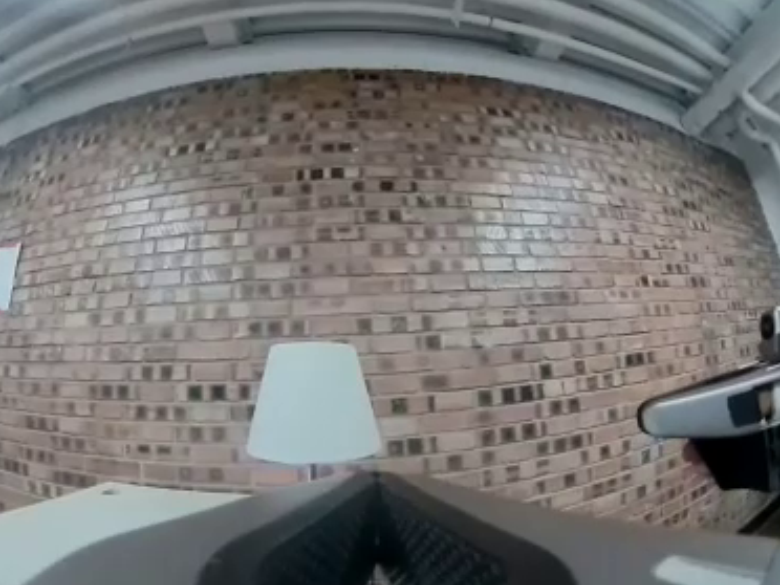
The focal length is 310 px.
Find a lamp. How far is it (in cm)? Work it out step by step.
Pixel: (315, 414)
Opposite edges: (314, 342), (314, 464)
Apparent span = 464 - 342 = 122 px
Real span: about 17.2 cm
Depth = focal length * real span / apparent span = 310 * 17.2 / 122 = 43.7 cm
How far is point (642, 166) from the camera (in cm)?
121.5
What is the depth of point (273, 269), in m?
0.96
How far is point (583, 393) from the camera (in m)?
0.94
